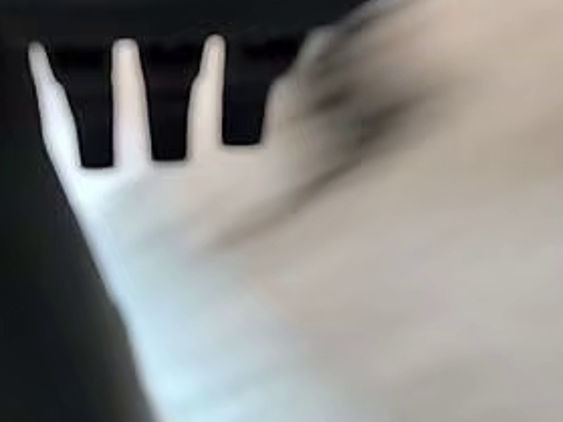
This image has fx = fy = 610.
> What margin of depth does the surface at (109, 126) have over the surface at (5, 376) in centimeters? Roughly is fine. Use a full sentence.
Seen from the camera, the surface at (109, 126) lies further off than the surface at (5, 376) by about 4 centimeters.
> I need to know if the surface at (71, 291) is closer than 4 centimeters to the camera. Write 1 for yes and 0 for no.
0
> What's the distance to the surface at (99, 271) from the camera position in centimeters? Roughly is fine. Use a full sentence.
From the lens, the surface at (99, 271) is about 9 centimeters away.
> How far is the surface at (158, 150) from me, looking through this camera in centimeters? Roughly is fine. Use a full sentence.
The surface at (158, 150) lies at roughly 14 centimeters from the camera.
> Is the surface at (59, 362) more than 7 centimeters from where the picture was taken? Write 1 for yes and 0 for no.
1
> For this image, determine the depth of the surface at (43, 402). Measure in centimeters. Roughly is fine. Use a full sentence.
From the lens, the surface at (43, 402) is about 8 centimeters away.
